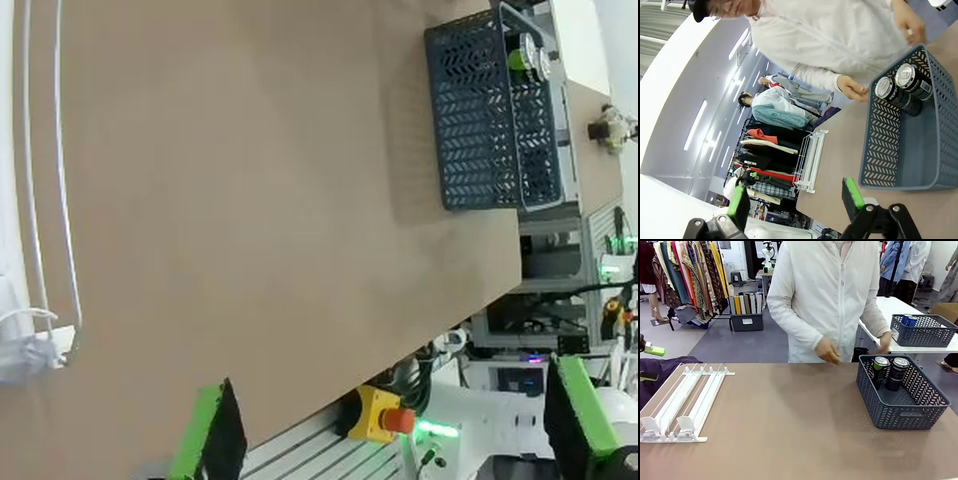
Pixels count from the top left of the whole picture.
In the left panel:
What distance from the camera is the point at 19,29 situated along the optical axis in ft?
1.13

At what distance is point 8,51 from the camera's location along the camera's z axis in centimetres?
33.3

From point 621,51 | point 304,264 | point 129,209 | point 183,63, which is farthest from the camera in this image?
point 621,51

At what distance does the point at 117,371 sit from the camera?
1.312ft

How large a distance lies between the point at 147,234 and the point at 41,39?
16.8cm

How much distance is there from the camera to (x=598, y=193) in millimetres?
2609

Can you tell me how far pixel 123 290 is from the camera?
41.1cm

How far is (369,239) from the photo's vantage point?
66.4 centimetres

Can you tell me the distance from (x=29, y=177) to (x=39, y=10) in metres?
0.12

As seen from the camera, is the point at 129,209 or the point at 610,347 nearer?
the point at 129,209

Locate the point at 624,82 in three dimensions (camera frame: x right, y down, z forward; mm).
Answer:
(2246, -1166, 3684)

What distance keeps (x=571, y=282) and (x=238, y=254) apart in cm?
245.1

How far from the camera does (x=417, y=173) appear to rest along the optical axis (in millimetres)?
762

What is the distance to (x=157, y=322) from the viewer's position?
0.43m

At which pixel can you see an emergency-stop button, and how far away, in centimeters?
(388, 416), 80.1 centimeters

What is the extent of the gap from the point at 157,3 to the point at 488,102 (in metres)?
0.49

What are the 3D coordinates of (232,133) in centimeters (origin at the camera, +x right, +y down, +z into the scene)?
(-7.9, -9.5, 50.5)
